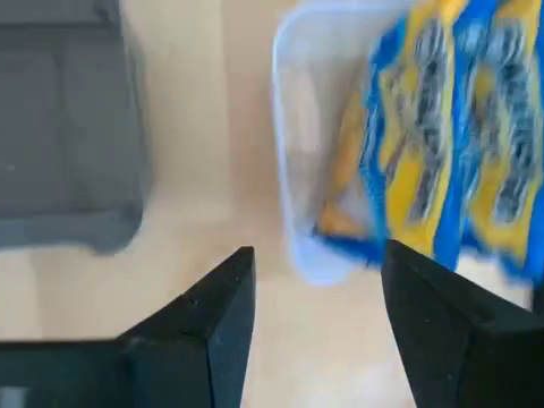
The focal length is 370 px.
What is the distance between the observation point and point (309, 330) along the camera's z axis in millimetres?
268

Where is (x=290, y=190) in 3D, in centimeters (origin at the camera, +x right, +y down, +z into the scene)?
(1.3, -0.9, 25.3)

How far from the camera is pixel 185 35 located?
231 mm

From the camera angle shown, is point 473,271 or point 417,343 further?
point 473,271

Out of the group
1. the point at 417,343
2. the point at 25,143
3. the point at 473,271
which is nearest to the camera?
the point at 417,343

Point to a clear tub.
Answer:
(295, 215)

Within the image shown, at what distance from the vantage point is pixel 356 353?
27.5cm

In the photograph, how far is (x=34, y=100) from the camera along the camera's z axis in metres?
0.222

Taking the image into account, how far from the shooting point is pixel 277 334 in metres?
0.265

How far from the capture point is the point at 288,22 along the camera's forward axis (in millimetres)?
237

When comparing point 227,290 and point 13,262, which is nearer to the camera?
point 227,290

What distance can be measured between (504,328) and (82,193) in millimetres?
234

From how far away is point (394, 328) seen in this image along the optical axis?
92mm

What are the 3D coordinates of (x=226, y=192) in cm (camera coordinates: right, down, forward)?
(-3.1, -0.8, 24.9)

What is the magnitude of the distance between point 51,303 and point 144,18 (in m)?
0.191

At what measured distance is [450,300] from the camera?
2.77 inches

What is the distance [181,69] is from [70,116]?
73mm

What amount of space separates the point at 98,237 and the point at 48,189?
0.041 m
